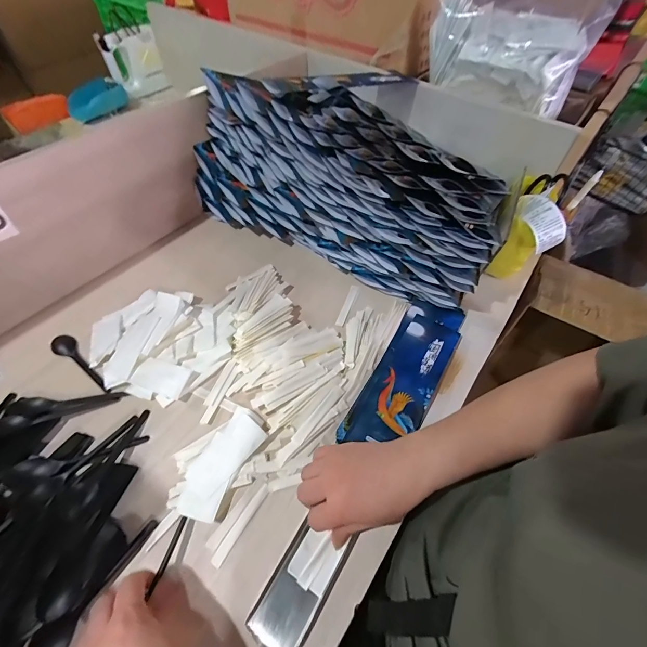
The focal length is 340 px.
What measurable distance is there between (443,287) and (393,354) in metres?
0.123

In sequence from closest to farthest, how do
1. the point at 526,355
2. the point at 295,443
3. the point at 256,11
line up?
the point at 295,443 → the point at 256,11 → the point at 526,355

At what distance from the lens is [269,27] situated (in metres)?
0.765

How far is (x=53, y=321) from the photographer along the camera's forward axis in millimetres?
550

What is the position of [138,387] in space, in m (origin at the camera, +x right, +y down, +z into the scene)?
(-0.248, 0.085, 0.455)

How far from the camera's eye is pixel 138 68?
3.040ft

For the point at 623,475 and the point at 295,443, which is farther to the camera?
the point at 295,443

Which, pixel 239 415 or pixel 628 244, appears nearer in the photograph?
pixel 239 415

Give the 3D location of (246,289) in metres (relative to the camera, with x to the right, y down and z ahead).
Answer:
(-0.129, -0.057, 0.571)

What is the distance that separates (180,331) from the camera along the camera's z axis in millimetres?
508

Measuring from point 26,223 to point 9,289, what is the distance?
106mm

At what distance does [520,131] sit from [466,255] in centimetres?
29.6

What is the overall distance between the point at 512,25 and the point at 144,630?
84.0 centimetres

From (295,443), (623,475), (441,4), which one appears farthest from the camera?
(441,4)

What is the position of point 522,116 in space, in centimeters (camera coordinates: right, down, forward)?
(32.5, -33.8, 55.4)

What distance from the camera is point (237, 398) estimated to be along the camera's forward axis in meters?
0.466

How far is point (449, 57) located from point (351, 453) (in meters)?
0.650

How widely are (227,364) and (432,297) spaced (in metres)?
0.330

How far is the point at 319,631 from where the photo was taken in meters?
0.329

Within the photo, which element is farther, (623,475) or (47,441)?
(47,441)

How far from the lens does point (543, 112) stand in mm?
544

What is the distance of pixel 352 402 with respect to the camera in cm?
46.0

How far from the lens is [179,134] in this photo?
23.15 inches
